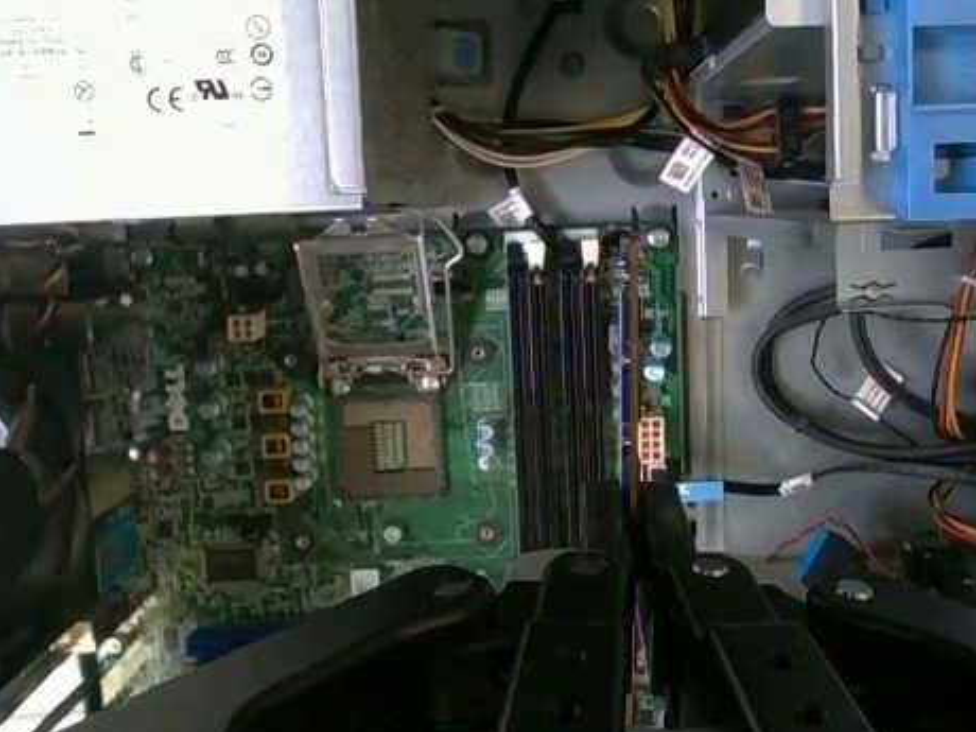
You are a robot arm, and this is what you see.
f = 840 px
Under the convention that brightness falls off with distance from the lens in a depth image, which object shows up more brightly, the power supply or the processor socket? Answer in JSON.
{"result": "the power supply"}
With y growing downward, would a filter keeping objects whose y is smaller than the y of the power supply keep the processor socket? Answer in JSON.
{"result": "no"}
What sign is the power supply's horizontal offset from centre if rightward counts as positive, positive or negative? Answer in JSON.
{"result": "negative"}
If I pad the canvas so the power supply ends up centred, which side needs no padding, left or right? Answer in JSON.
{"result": "right"}
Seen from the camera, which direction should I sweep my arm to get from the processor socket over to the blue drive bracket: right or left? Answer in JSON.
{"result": "right"}
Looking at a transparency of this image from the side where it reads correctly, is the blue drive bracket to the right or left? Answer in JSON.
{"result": "right"}
